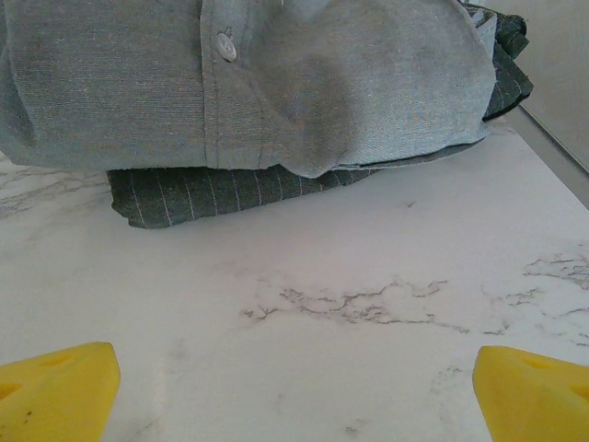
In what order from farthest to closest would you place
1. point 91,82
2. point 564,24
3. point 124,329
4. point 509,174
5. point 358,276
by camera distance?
point 564,24 → point 509,174 → point 358,276 → point 124,329 → point 91,82

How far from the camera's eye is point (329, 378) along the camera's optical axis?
146mm

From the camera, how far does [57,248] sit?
0.180 m

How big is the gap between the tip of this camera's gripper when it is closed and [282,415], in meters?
0.057

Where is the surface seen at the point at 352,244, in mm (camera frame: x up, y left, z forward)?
(-11, -30, 187)

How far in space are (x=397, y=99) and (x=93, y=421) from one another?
0.539 feet

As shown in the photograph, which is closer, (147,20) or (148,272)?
(147,20)

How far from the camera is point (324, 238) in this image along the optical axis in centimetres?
18.9

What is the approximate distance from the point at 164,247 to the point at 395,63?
0.474ft

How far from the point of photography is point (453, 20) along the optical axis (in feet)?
0.608

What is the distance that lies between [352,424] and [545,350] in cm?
9.1

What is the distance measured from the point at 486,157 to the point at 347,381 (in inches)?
6.89

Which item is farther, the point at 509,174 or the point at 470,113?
the point at 509,174

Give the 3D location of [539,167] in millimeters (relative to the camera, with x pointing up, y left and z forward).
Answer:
(37, -158, 232)

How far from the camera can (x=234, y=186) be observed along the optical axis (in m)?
0.180

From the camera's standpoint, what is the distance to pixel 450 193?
21.3cm

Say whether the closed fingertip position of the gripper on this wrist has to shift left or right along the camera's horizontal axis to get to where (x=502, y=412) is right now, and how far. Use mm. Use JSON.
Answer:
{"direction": "right", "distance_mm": 47}

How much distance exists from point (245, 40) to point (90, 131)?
0.259 ft

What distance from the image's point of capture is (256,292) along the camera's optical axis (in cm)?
16.8

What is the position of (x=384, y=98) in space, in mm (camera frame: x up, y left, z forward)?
(58, -42, 167)

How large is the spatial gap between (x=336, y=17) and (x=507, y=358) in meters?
0.190

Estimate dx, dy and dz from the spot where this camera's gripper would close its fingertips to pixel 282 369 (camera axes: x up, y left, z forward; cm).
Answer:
(-2.3, 0.5, 5.4)

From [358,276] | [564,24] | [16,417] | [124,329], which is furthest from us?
[564,24]

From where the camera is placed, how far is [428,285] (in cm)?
17.4

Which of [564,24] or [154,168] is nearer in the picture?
[154,168]

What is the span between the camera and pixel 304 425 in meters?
0.134

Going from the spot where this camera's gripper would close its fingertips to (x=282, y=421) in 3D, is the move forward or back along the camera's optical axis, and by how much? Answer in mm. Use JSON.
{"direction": "forward", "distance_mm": 42}
